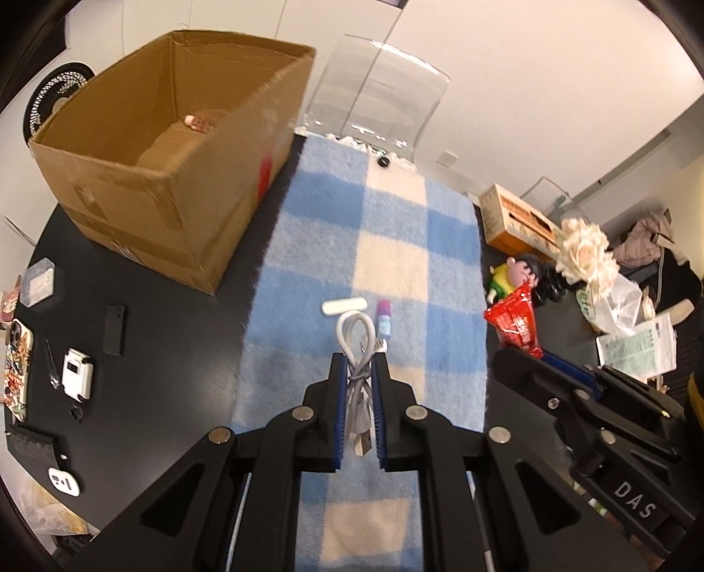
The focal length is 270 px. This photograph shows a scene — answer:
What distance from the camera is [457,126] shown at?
104.5 cm

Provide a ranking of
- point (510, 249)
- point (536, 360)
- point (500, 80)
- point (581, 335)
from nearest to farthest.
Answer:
point (536, 360), point (510, 249), point (581, 335), point (500, 80)

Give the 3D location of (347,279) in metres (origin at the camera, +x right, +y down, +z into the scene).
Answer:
(-0.015, -0.015, 0.382)

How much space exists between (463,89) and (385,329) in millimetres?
1112

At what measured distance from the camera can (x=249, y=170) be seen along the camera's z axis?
255 millimetres

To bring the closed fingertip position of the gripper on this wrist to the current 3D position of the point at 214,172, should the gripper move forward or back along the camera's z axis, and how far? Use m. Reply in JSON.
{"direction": "forward", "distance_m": 0.049}

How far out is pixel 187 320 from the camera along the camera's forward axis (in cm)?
28.7

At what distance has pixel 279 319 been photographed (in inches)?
12.97

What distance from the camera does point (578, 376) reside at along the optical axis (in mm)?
97

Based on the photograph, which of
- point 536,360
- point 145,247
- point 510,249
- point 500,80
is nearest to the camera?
point 536,360

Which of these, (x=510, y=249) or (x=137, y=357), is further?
(x=510, y=249)

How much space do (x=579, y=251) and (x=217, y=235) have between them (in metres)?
0.525

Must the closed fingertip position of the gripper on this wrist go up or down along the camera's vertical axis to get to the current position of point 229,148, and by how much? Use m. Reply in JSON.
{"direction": "up", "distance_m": 0.152}

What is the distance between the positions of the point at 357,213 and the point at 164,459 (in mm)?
459

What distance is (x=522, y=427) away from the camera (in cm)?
40.8

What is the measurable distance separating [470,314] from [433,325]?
0.086m

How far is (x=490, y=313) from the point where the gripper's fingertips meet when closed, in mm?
67

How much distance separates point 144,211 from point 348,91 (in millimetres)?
1109

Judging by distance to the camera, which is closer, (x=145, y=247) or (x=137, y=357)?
(x=145, y=247)

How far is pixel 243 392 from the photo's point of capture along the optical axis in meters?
0.284

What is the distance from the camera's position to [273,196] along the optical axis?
15.29 inches

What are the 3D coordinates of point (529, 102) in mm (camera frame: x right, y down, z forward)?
(772, -848, 810)

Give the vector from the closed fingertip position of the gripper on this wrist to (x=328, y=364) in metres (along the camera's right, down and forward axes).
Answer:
(-0.038, 0.059, 0.201)

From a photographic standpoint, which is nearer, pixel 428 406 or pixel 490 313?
pixel 490 313

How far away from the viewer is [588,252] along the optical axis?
0.328m

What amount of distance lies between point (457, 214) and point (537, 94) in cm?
95.0

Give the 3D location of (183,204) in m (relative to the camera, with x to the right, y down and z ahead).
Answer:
(-0.122, -0.060, 0.154)
